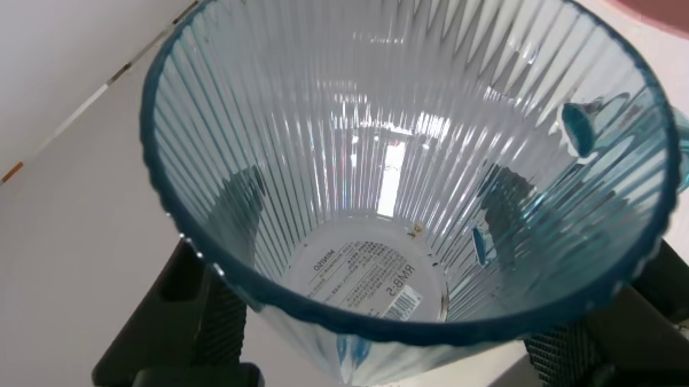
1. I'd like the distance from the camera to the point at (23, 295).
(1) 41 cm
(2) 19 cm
(1)
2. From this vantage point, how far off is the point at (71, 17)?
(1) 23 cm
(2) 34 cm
(2)
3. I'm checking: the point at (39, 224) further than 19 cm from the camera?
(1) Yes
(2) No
(1)
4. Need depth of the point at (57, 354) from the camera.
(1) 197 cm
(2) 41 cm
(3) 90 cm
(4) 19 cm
(2)
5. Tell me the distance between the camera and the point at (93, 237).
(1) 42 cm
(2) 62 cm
(1)
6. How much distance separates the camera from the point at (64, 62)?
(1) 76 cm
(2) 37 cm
(2)
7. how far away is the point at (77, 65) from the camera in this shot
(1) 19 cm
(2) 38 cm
(2)
